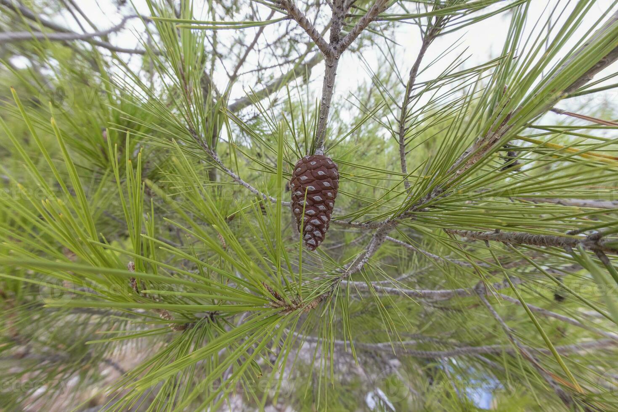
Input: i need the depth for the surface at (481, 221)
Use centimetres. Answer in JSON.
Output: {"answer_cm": 19.0}
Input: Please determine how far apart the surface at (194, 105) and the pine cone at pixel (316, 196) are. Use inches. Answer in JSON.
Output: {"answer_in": 6.9}
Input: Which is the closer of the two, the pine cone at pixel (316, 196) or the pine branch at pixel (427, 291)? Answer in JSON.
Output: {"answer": "pine cone"}
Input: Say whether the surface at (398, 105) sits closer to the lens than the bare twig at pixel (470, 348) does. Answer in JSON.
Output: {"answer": true}
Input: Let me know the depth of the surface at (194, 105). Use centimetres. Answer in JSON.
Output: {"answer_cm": 31.0}
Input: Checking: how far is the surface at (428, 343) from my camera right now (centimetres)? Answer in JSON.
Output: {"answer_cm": 53.6}
